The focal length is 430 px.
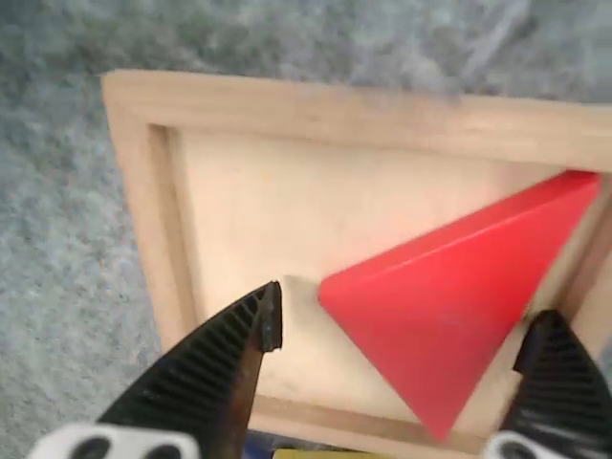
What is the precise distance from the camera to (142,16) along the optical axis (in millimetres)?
102

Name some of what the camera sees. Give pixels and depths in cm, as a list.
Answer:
- red triangle [449,316]: 12.2 cm
- nearby tray wall [335,105]: 10.2 cm

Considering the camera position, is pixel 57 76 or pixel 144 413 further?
pixel 57 76

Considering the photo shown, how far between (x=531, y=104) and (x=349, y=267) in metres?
0.064

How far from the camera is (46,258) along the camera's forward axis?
0.148m

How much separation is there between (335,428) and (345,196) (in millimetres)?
93

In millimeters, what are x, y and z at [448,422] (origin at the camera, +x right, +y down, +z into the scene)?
(49, 66, 145)

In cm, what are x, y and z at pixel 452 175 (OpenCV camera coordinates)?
(3.9, -1.3, 11.1)

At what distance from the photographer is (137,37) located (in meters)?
0.105

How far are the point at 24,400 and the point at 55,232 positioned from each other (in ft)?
0.367

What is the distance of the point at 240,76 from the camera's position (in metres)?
0.104

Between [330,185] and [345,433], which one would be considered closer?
[330,185]

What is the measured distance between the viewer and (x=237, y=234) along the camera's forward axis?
0.435 feet

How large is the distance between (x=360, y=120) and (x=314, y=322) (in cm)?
7.2

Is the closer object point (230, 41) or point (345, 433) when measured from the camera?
point (230, 41)

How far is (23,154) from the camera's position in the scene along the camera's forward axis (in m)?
0.128

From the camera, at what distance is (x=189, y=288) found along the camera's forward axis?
0.143 meters

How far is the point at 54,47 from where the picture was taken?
11.0cm
